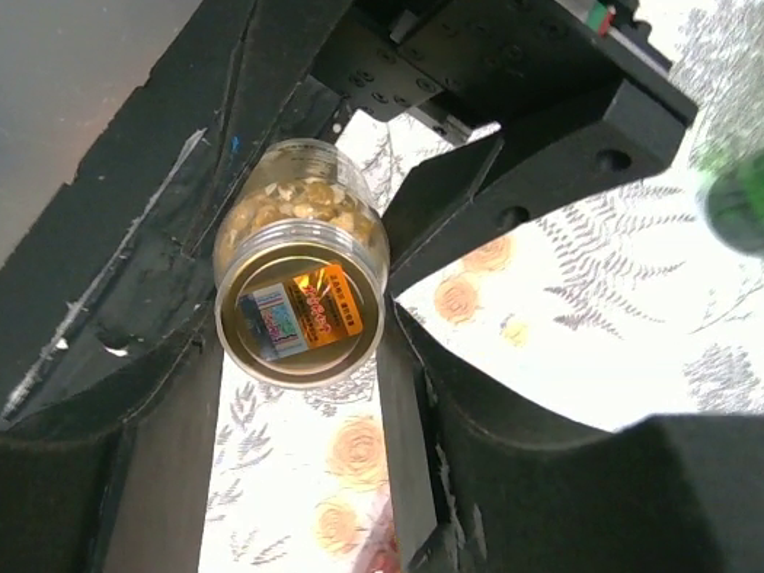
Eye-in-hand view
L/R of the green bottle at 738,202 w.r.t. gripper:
Right
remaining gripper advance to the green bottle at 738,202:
16cm
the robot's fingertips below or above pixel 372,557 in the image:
Above
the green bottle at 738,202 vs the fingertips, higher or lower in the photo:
Higher
